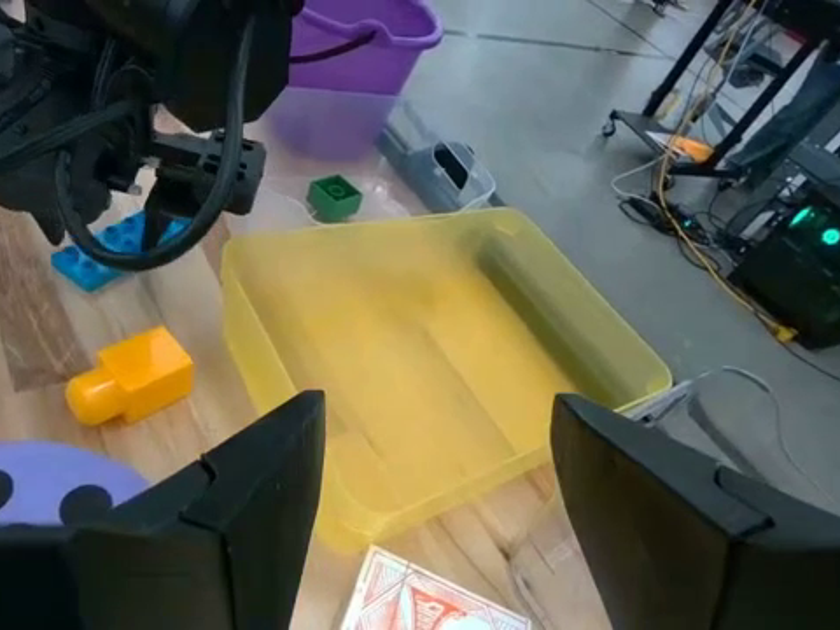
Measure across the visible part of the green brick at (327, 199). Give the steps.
Actual size ~ 4.6 cm
Edges: (307, 199), (361, 199)
Apparent size = 361 - 307 = 54 px
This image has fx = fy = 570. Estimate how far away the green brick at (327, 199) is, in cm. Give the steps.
Depth = focal length * actual size / apparent size = 570 * 4.6 / 54 = 48.6 cm
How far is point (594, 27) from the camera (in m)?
4.656
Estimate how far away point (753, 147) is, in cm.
304.0
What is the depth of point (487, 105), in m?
3.006
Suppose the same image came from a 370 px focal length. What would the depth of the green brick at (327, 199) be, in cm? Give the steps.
Depth = focal length * actual size / apparent size = 370 * 4.6 / 54 = 31.5 cm
